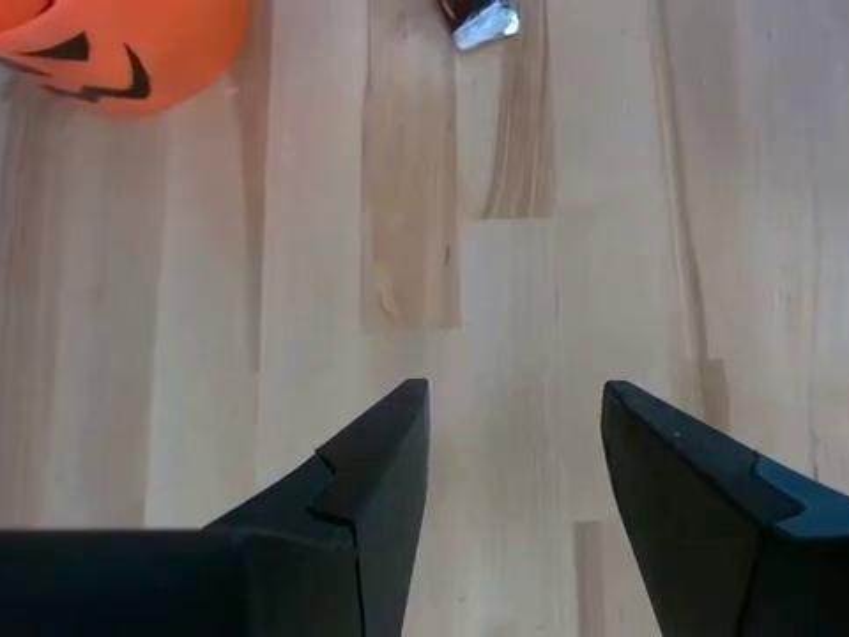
The lateral offset of the orange bucket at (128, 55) from the gripper fingertips is 0.147 m to the left.
The along-axis distance from the fingertips to the orange bucket works out to 0.150 m.
